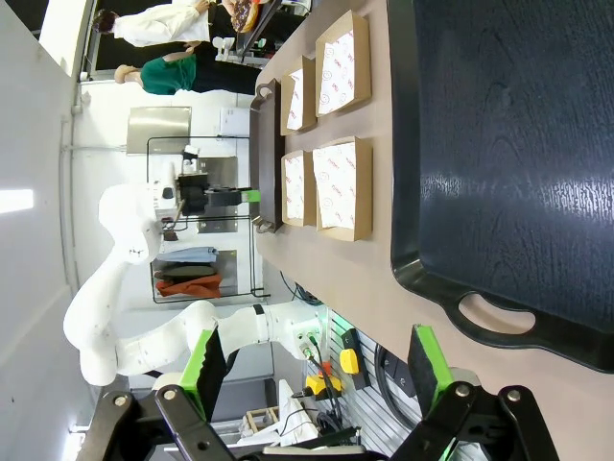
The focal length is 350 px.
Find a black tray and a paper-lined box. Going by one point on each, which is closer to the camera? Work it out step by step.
Black tray: at (504, 215), depth ≈ 26.4 cm
Paper-lined box: at (342, 162), depth ≈ 49.9 cm
Compare the depths: 26.4 < 49.9
Closer to the camera: black tray
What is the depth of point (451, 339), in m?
0.332
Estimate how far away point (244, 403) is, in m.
4.359
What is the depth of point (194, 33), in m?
1.841
